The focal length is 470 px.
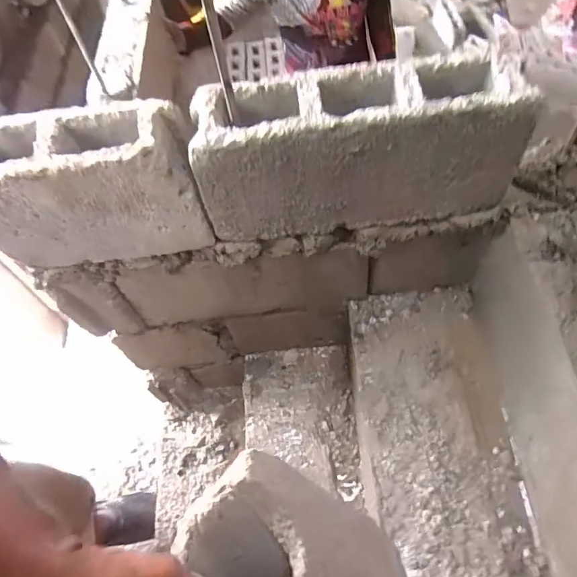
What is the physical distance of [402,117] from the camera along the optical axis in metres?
0.492

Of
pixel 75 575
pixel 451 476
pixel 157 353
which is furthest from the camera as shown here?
pixel 157 353

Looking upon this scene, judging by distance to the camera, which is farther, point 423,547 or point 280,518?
point 423,547

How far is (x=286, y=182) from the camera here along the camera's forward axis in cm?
56.3

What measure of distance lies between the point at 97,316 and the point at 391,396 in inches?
19.55

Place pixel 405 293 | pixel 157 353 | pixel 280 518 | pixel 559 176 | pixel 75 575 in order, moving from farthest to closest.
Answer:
pixel 157 353, pixel 405 293, pixel 559 176, pixel 280 518, pixel 75 575

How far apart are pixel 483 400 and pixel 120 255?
1.965ft

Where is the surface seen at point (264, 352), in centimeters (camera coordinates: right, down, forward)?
(-5.3, 13.9, 105.3)

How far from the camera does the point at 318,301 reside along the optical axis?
84.4 cm

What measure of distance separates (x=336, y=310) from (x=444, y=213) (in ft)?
0.989

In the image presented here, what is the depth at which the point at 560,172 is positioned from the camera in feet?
2.036

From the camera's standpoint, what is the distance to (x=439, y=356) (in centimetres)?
79.3

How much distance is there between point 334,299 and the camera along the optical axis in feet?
2.748

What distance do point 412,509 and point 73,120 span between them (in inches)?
27.19

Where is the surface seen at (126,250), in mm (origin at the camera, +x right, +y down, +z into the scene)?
(-225, -54, 658)

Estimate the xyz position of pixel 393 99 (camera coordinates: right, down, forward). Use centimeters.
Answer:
(11.8, -21.4, 51.0)

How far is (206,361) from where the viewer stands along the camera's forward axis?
3.458ft

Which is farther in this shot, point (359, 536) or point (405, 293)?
point (405, 293)

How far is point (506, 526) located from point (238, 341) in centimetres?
56.1

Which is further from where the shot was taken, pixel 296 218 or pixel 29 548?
pixel 296 218

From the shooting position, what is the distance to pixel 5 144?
0.564 m

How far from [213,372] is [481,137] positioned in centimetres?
80.6

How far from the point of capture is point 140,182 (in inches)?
21.20
